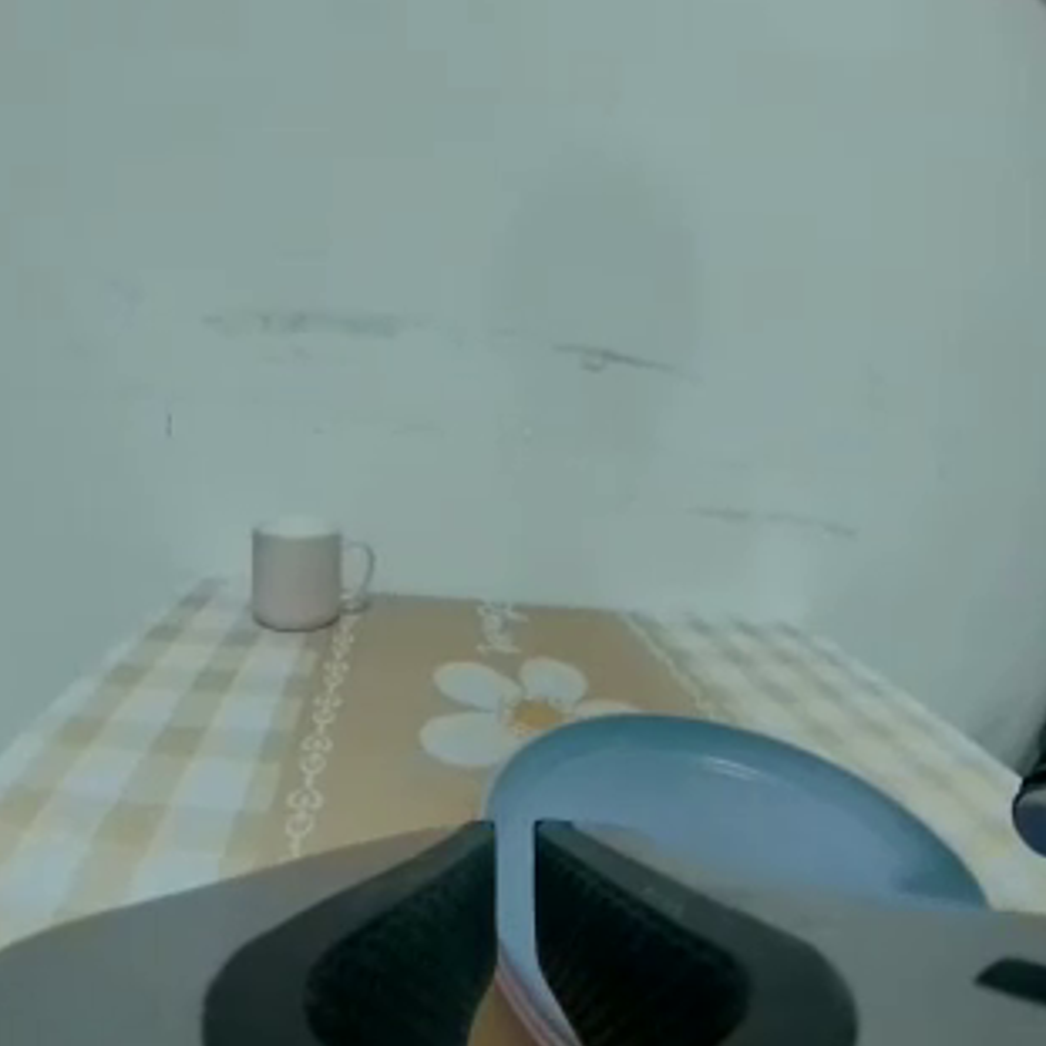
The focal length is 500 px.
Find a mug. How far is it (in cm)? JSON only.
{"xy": [297, 580], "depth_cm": 43.0}
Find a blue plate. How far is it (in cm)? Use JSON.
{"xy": [744, 805], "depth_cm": 27.2}
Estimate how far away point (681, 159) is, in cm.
44.4
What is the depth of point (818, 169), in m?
0.457
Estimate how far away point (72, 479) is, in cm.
46.9
